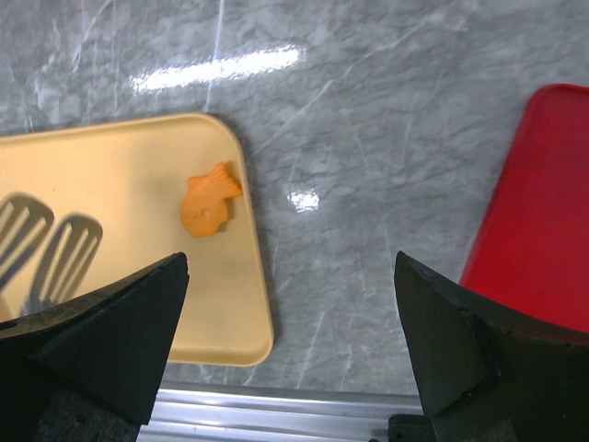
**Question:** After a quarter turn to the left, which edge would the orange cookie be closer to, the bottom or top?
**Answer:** bottom

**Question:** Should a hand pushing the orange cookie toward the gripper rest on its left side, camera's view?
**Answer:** yes

